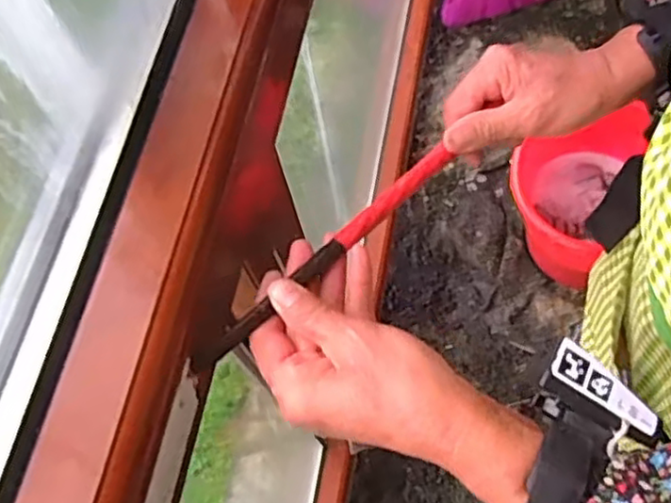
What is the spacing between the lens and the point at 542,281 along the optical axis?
4.141 feet

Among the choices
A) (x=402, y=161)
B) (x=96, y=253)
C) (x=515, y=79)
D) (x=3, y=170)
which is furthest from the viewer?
(x=402, y=161)

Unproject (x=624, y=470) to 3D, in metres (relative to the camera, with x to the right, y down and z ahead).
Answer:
(0.128, 0.097, 0.290)

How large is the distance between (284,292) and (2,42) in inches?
6.32

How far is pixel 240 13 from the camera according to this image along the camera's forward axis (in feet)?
1.284

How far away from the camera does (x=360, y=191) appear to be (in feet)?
4.747

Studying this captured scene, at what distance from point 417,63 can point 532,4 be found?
340 mm

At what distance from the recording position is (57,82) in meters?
0.336

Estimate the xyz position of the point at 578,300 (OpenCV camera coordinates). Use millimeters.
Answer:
(452, 91, 1230)

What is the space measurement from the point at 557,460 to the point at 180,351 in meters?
0.178

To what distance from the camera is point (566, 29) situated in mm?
1507

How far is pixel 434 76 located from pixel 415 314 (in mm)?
546

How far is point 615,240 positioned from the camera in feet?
1.568

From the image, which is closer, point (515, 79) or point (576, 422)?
point (576, 422)

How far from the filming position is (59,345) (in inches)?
12.68

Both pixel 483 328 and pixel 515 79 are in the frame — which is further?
pixel 483 328

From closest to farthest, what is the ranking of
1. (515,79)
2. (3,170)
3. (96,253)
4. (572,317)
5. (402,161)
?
1. (3,170)
2. (96,253)
3. (515,79)
4. (572,317)
5. (402,161)

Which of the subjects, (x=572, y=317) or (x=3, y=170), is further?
(x=572, y=317)

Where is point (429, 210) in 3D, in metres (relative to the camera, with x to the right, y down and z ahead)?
(0.191, -0.084, 1.376)

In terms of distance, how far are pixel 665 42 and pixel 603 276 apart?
18.9 centimetres

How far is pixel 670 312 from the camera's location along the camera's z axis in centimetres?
26.7

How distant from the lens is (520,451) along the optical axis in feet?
0.977

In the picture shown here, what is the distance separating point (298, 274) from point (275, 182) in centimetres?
13.1
